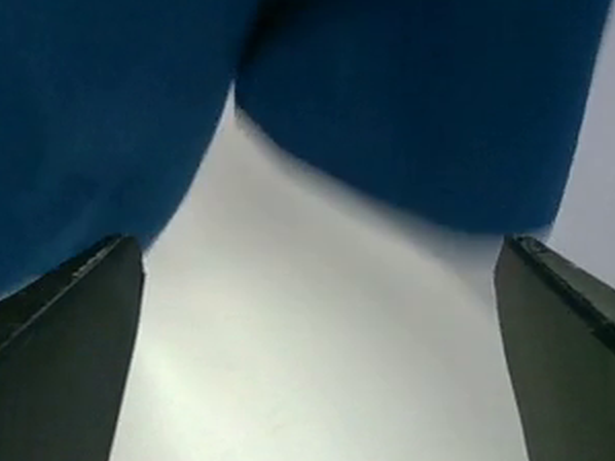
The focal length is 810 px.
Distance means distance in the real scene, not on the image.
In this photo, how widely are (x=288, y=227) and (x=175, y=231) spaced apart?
0.11m

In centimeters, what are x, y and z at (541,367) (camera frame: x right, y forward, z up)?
(3.5, 12.2, -2.0)

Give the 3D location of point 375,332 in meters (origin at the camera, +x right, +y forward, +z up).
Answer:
(0.061, 0.744, -0.090)

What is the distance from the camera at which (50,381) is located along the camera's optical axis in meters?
0.11

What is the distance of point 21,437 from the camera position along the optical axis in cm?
9.8

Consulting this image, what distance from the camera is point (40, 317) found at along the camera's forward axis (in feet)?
0.34

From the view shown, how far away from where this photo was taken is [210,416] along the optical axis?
64.5 centimetres

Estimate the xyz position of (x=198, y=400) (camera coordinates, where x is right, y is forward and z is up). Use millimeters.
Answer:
(-84, 646, -130)

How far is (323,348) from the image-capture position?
0.71m

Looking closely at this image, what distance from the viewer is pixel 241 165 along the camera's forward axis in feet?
2.49

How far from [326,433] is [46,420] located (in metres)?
0.59

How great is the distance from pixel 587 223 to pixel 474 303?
0.17 meters

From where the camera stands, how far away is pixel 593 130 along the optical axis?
2.048 feet

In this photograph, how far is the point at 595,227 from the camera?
0.68m

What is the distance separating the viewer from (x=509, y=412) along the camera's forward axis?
0.77 m

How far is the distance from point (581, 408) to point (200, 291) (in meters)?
0.60
